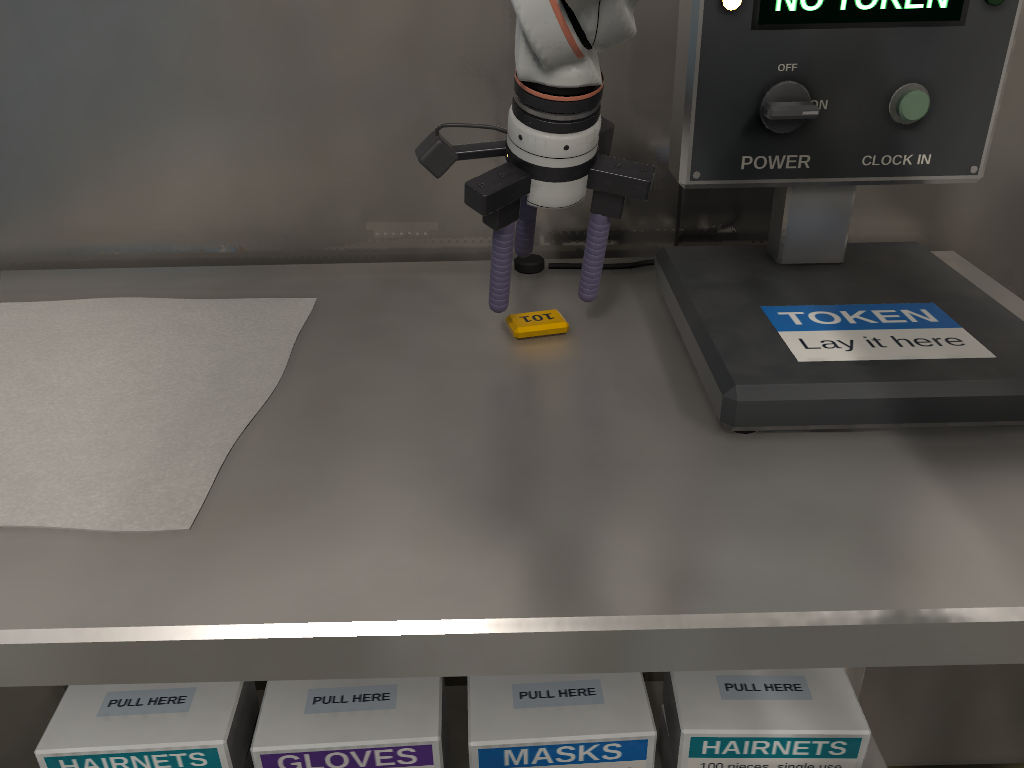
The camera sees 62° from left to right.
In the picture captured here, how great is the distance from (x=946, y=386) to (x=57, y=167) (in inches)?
33.59

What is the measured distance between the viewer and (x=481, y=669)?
1.481 ft

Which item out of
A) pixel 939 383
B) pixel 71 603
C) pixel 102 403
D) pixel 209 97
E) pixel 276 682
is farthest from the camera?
pixel 276 682

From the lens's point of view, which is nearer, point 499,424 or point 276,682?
point 499,424

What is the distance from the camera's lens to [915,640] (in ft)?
1.463

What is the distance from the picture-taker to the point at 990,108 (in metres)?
0.691

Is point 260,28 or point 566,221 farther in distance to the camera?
point 566,221

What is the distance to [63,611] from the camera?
1.482 feet

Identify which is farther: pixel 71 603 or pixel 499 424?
pixel 499 424

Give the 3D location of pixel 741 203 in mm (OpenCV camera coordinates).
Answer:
(245, -192, 917)

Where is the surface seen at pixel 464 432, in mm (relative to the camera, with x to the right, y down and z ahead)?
(-33, 34, 605)

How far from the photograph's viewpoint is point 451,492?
54.1cm

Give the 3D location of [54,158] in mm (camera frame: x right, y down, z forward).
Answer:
(-471, -232, 885)

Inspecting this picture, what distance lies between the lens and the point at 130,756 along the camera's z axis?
2.982 ft

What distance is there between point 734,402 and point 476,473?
0.586ft

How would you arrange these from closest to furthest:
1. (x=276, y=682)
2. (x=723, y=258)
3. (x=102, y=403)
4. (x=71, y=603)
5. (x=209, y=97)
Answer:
1. (x=71, y=603)
2. (x=102, y=403)
3. (x=723, y=258)
4. (x=209, y=97)
5. (x=276, y=682)

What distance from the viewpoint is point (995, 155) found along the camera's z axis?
89.7 cm

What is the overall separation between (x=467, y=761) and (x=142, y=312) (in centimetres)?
66.4

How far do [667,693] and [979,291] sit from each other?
1.855 feet

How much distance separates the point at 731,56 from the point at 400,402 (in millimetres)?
371

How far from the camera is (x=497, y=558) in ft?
1.587

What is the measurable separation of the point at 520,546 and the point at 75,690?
29.00 inches

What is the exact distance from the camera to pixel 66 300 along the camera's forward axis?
83.4cm
